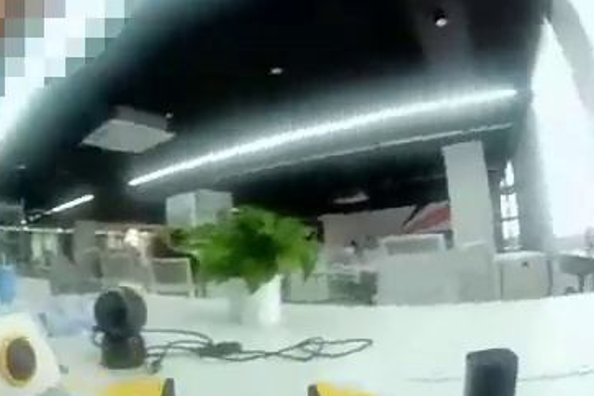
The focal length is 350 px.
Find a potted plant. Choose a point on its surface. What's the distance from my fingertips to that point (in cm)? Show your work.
Where the fingertips would meet: pixel (284, 358), depth ≈ 12.8 cm
Potted plant: pixel (251, 247), depth ≈ 86.2 cm
Ahead = object depth − fingertip depth = 86.2 − 12.8 = 73.4 cm
Right of the fingertips ≈ -2.2 cm
Down from the fingertips ≈ 2.1 cm
Straight-line distance = √(ahead² + right² + down²) = √(73.4² + (-2.2)² + 2.1²) = 73.5 cm
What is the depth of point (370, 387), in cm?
40.8
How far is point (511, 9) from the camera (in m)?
1.832
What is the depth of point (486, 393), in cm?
13.5
